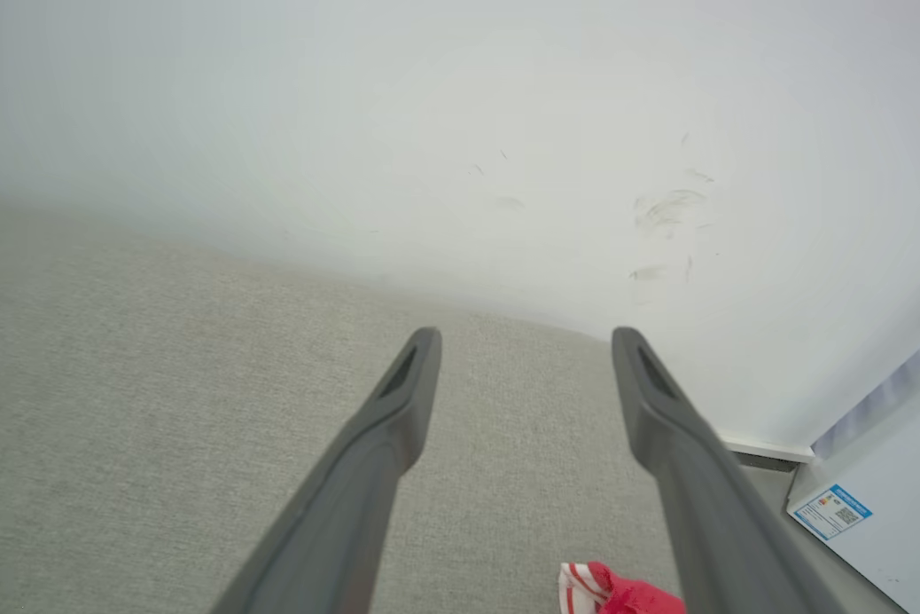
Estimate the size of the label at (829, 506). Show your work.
True span ≈ 7.4 cm
Opposite edges: (821, 494), (844, 530)
Span in the image = √((844 - 821)² + (530 - 494)²) = 43 px
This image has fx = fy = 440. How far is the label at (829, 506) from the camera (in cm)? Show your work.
Depth = focal length × true span / span in the image = 440 × 7.4 / 43 = 75.7 cm
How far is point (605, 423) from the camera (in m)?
0.376
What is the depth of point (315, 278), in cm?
41.3
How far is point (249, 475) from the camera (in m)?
0.246
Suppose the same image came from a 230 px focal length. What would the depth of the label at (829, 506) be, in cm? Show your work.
Depth = focal length × true span / span in the image = 230 × 7.4 / 43 = 39.6 cm
